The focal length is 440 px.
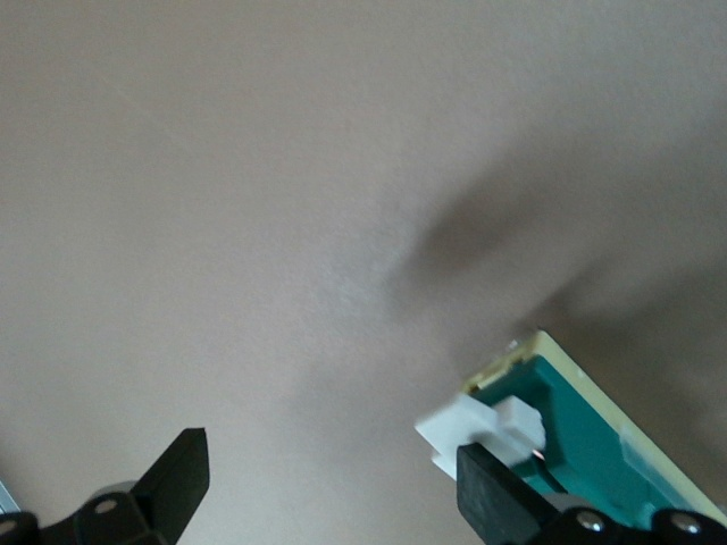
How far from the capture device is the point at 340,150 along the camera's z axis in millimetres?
171

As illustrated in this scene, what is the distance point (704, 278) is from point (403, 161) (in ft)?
0.34

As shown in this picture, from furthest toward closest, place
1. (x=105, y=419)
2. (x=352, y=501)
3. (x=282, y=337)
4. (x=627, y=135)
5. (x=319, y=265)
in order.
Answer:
(x=105, y=419)
(x=352, y=501)
(x=282, y=337)
(x=319, y=265)
(x=627, y=135)

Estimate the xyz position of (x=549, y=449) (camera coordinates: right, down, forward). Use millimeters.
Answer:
(55, 52, 131)

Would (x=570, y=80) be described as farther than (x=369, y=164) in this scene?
No

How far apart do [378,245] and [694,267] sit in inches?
4.20

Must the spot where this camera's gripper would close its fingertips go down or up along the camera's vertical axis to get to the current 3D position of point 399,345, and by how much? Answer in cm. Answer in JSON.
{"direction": "up", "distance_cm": 2.8}

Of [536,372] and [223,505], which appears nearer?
[536,372]

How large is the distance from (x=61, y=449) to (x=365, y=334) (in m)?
0.41

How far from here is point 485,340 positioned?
175 millimetres

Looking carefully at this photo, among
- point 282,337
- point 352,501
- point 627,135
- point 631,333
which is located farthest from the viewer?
point 352,501

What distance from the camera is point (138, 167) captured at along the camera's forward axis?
226 millimetres

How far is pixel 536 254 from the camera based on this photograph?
0.15 meters

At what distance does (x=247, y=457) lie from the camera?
287 millimetres

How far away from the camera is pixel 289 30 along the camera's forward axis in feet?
0.53

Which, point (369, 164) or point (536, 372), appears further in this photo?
point (369, 164)

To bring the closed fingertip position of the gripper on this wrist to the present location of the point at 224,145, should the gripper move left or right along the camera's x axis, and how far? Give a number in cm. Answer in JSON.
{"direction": "left", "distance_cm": 5.2}

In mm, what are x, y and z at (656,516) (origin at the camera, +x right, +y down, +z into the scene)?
(63, 52, 94)

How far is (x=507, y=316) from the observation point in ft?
0.55

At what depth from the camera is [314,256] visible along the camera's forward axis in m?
0.20

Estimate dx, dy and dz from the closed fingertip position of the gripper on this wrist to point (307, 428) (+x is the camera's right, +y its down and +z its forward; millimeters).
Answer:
(-22, 27, 83)

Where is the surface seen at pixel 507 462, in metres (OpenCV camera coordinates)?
(0.043, 0.058, 0.135)

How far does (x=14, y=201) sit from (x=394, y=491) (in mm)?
307

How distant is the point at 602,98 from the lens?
12.7 centimetres

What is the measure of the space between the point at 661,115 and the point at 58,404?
48.0 cm

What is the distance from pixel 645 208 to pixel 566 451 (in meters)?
0.08

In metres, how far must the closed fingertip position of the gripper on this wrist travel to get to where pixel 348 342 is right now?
0.05
